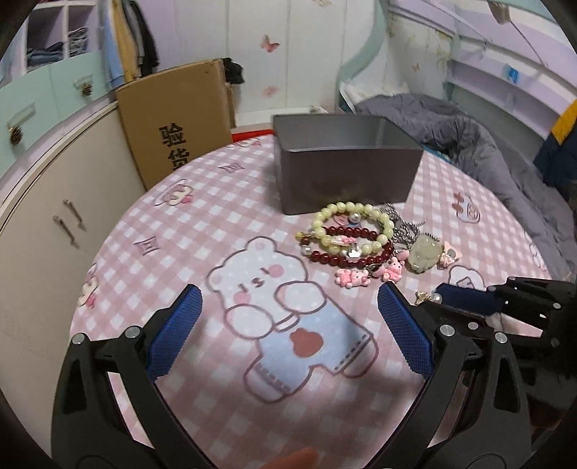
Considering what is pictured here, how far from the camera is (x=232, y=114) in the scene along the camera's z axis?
1.151 m

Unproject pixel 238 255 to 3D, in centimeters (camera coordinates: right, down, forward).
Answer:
(-4.3, 2.7, 17.9)

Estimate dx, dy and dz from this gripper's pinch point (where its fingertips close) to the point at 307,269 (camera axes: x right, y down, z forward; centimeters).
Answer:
(1.3, 0.1, 3.9)

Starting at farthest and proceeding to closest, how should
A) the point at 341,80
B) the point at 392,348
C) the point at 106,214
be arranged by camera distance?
the point at 341,80 → the point at 106,214 → the point at 392,348

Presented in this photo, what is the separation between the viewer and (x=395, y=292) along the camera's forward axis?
96 mm

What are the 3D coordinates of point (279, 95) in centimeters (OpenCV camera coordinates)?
(-7.5, -89.1, 138.7)

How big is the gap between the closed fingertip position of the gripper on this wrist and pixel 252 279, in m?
0.044

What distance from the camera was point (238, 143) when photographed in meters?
0.326

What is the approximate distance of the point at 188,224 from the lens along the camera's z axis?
20.3 centimetres

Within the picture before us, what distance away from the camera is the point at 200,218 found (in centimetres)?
20.9

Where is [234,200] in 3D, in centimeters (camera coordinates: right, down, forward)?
(-5.9, -2.3, 22.7)

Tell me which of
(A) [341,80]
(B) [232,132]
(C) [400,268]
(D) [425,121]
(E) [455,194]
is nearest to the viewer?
(C) [400,268]

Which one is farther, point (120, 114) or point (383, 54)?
point (383, 54)

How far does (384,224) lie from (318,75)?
1.544 m

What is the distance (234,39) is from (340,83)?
0.805 m

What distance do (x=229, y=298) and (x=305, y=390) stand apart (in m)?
0.083

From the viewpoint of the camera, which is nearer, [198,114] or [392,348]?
[392,348]

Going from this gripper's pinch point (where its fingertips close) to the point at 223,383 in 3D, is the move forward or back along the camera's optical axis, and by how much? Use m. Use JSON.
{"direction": "back", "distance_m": 0.024}

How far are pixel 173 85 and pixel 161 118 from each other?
0.147 m

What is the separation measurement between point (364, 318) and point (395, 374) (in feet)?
0.156

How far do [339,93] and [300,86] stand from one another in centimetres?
28.9

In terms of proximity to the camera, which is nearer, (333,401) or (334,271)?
(333,401)

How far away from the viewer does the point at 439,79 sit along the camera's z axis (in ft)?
4.482

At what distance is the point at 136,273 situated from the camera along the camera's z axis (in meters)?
0.160

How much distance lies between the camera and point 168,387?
0.321ft

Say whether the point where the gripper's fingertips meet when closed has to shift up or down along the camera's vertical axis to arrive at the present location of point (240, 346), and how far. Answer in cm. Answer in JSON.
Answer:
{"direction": "down", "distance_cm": 4.5}

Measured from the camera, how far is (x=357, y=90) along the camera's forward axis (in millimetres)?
1327
